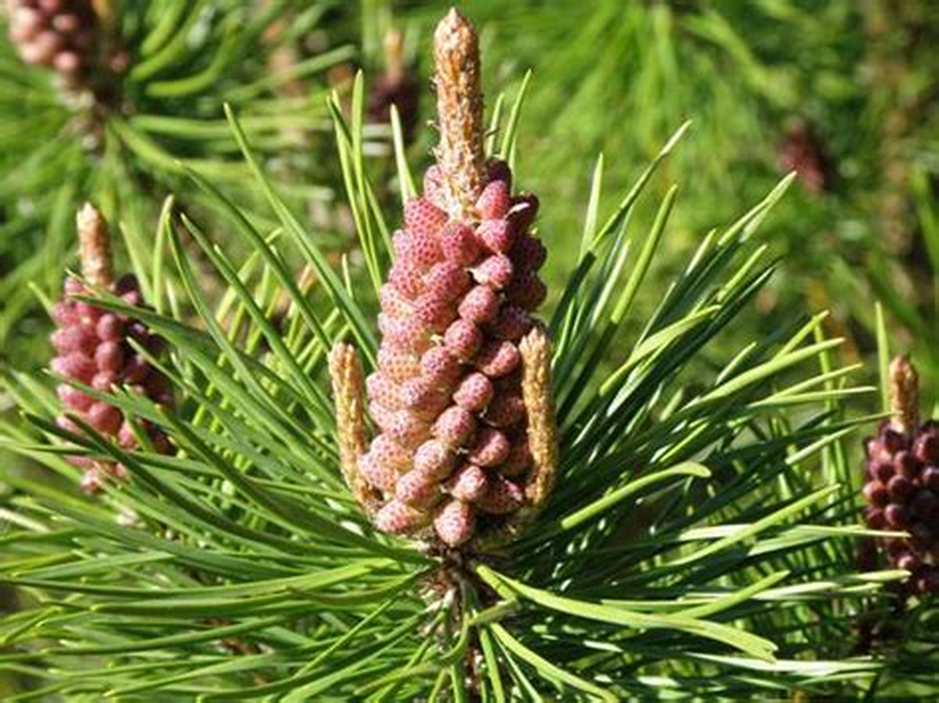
Prompt: Ignore everything else; how wide is the immature cone located at (462, 335)? Measure in m.
Response: 0.022 m

Prompt: Before I go further, how long is the immature cone located at (462, 335)?
[A] 0.033 m
[B] 0.148 m
[C] 0.070 m
Response: C

